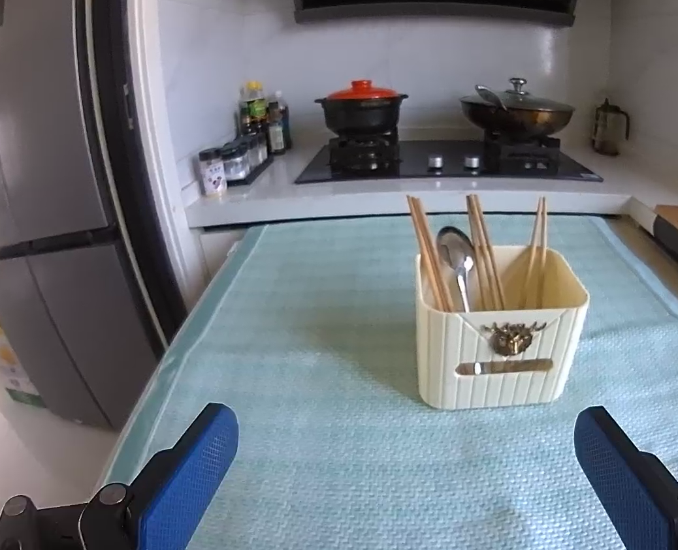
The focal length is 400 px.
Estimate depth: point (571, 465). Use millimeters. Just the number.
302
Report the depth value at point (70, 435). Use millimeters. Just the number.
1368
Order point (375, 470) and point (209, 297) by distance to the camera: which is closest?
point (375, 470)
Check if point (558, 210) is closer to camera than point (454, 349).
no
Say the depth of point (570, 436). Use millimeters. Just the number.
326
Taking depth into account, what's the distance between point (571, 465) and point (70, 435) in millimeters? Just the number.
1831
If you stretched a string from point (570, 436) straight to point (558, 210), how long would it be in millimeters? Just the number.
609
